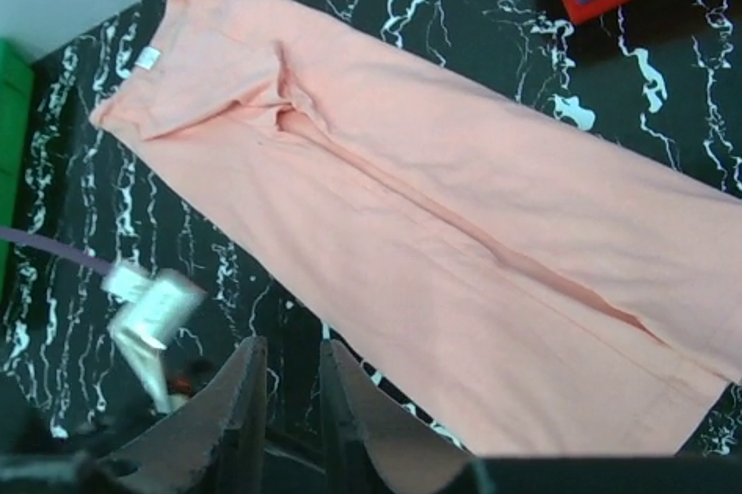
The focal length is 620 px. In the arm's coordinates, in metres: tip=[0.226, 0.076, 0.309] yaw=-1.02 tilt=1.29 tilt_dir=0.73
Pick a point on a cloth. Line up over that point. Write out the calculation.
Cloth: pixel (534, 276)
Spot straight below the gripper: (543, 447)
Offset right in the image ≈ 0.011 m
Offset up in the image ≈ 0.111 m
Image right, in the arm's axes = (cos(yaw), sin(yaw)) = (cos(-1.02), sin(-1.02)) = (0.523, -0.852)
Image up, in the arm's axes = (-sin(yaw), cos(yaw)) = (0.852, 0.523)
Move = offset right × image right + offset up × image up = 0.011 × (0.523, -0.852) + 0.111 × (0.852, 0.523) = (0.100, 0.049) m
New position = tip + move = (0.226, 0.076) + (0.100, 0.049) = (0.326, 0.125) m
Length of the move = √(0.100² + 0.049²) = 0.111 m
Lined up to begin with (within 0.02 m)? 0.111 ≥ 0.02, so no
